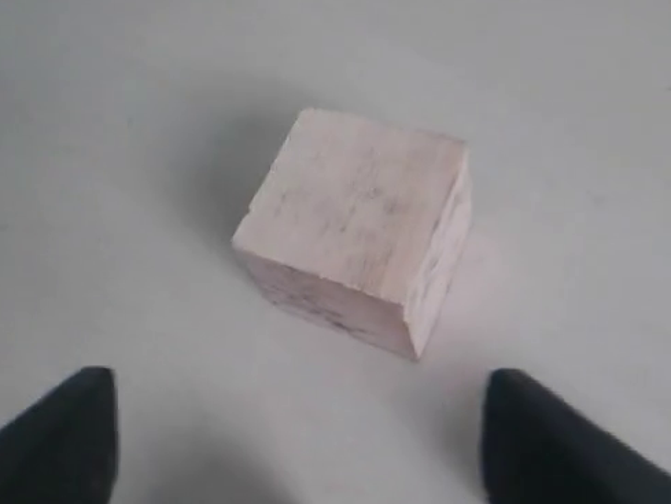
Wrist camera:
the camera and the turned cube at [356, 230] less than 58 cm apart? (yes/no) yes
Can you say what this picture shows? It shows a pale, scuffed block sitting on a plain grey surface, with dark, blurry gripper tips at the lower corners.
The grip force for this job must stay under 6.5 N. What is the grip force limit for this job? 6.5 N
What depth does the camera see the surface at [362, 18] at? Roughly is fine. 42 cm
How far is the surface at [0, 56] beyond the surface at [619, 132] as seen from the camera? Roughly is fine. 11 cm
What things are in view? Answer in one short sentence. There is a pale pinkish block, a plain grey surface and two dark, blurry gripper tips.
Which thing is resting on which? The block is on the grey surface.
